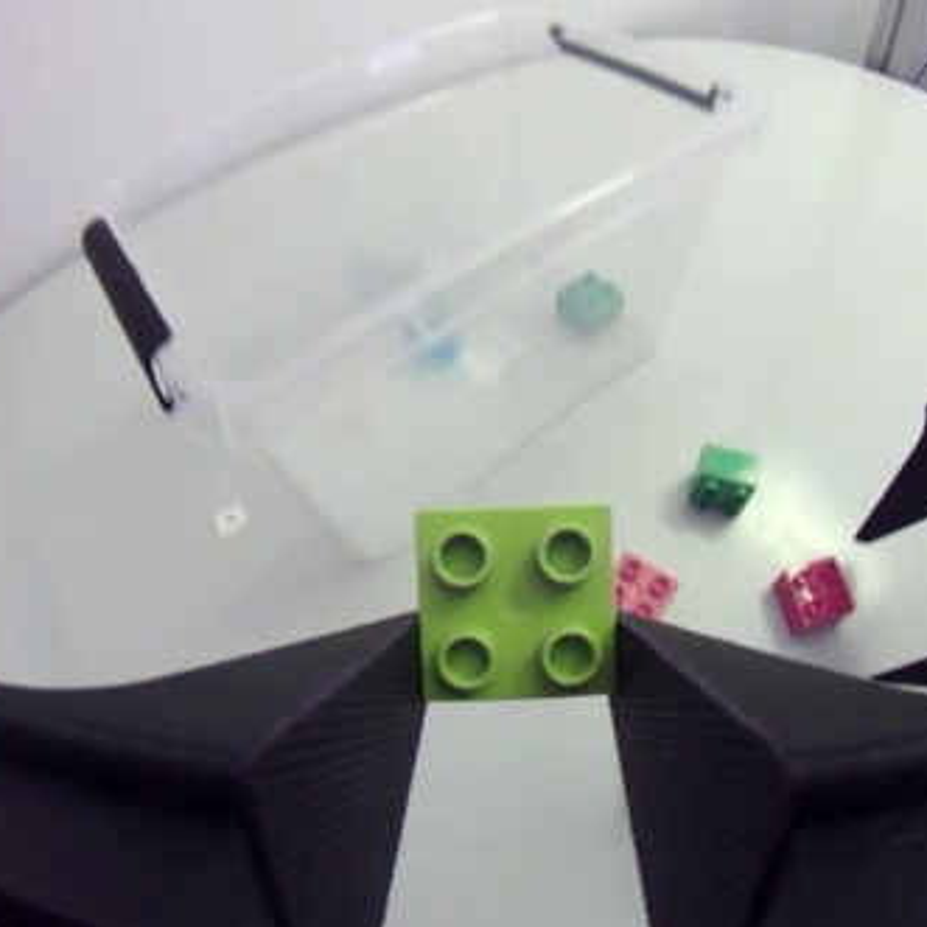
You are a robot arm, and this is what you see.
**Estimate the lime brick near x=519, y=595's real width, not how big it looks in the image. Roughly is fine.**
Just about 0.03 metres.

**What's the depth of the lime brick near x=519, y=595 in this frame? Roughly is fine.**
The lime brick near x=519, y=595 sits about 0.10 metres away.

